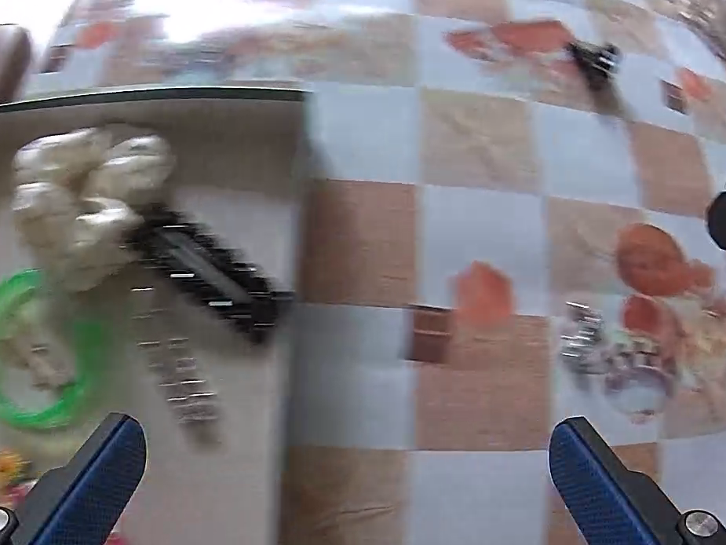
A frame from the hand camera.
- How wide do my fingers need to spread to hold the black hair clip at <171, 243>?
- roughly 2.8 centimetres
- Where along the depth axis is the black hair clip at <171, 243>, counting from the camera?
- roughly 20.4 centimetres
